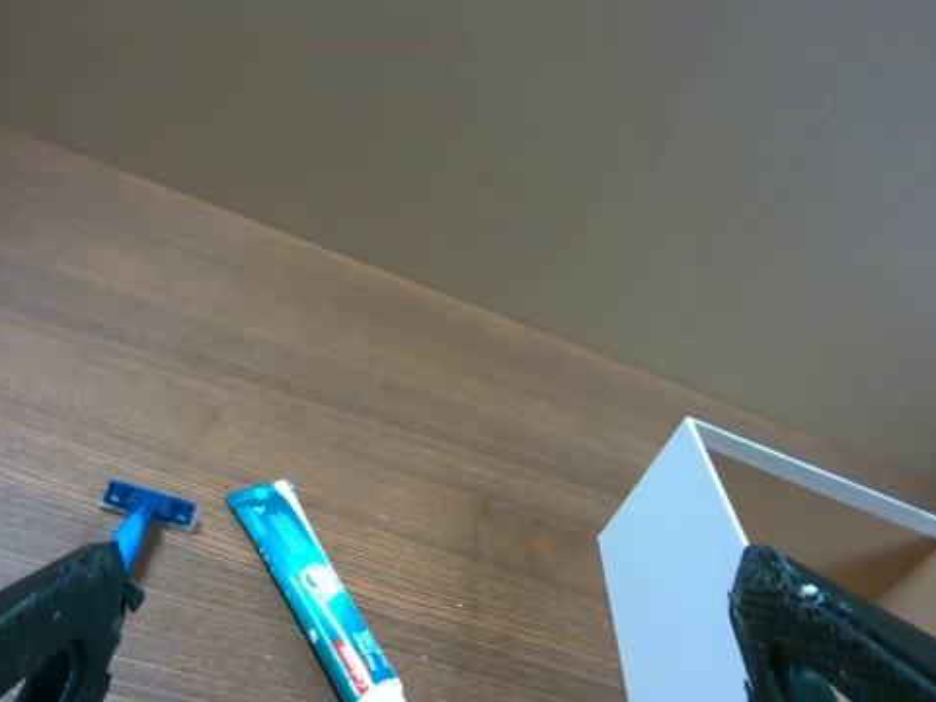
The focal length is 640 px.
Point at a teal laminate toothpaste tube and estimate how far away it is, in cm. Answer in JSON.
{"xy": [264, 506], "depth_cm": 30.8}
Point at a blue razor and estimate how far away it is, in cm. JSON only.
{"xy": [147, 506], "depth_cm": 27.7}
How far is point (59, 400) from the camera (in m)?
0.33
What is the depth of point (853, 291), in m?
0.60
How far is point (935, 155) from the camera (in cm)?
52.9
